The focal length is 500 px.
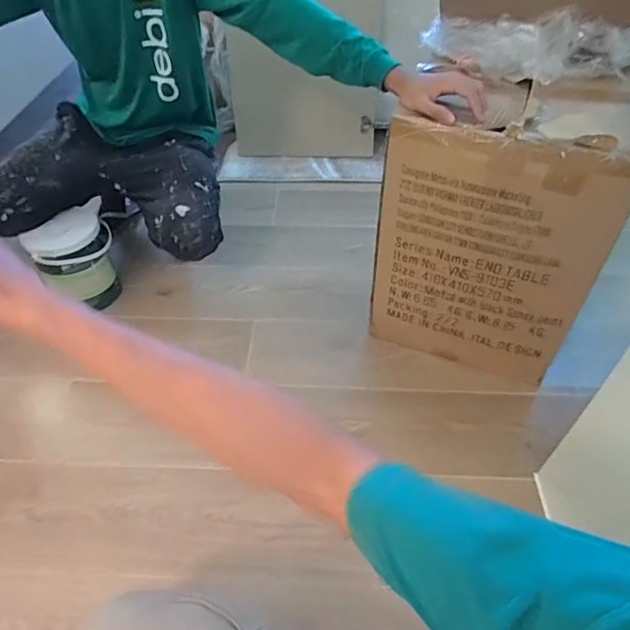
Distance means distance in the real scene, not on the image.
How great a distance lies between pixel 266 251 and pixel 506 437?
804mm

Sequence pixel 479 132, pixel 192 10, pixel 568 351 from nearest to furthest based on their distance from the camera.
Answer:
pixel 479 132 → pixel 192 10 → pixel 568 351

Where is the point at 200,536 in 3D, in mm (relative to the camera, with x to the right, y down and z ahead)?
(-213, 413, 925)

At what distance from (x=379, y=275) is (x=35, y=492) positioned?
0.838 meters

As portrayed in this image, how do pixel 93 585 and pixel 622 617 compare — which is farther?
pixel 93 585

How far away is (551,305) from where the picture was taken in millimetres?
984

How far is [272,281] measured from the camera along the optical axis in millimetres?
1462

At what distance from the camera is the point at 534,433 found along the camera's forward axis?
104.6cm

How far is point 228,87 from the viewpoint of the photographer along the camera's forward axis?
1.767 meters

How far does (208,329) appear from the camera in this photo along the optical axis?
143.5 centimetres

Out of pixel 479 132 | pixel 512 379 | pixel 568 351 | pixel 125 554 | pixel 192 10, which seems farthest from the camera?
pixel 568 351

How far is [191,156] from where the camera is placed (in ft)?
3.820

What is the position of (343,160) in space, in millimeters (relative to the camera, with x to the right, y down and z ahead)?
(108, -566, 1830)

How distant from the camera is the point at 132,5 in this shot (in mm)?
1028

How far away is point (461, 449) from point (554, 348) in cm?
29.5

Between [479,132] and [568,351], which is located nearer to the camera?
[479,132]

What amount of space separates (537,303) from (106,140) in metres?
1.087

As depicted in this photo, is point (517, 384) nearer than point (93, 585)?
No

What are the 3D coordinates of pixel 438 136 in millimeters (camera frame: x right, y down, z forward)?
(210, -302, 843)

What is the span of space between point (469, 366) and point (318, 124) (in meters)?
1.127

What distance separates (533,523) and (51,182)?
4.043 ft

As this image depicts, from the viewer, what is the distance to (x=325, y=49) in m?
0.917

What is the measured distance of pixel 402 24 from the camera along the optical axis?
161.2cm
